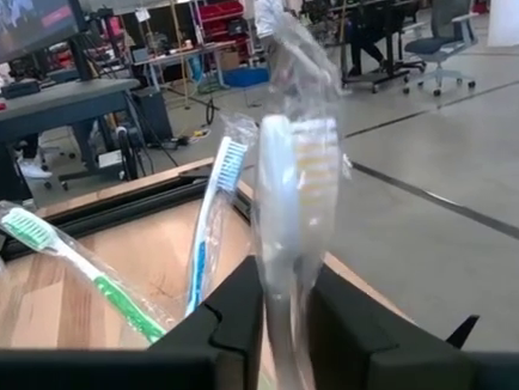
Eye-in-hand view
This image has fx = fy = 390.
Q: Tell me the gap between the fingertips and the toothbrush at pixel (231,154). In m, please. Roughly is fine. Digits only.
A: 0.14
